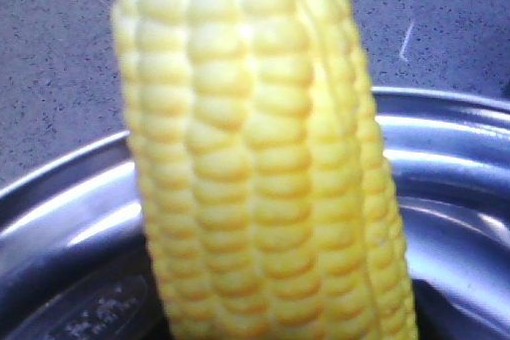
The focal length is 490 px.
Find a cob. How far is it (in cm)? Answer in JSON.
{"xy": [274, 233], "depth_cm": 7.5}
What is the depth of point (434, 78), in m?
0.303
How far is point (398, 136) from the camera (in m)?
0.123
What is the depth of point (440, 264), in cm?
14.7
